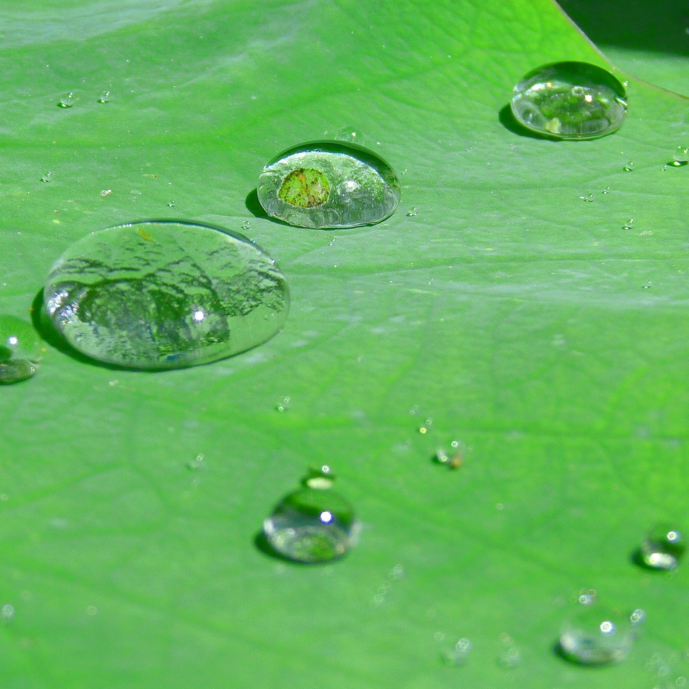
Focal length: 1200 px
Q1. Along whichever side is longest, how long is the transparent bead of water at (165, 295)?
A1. around 1.2 cm

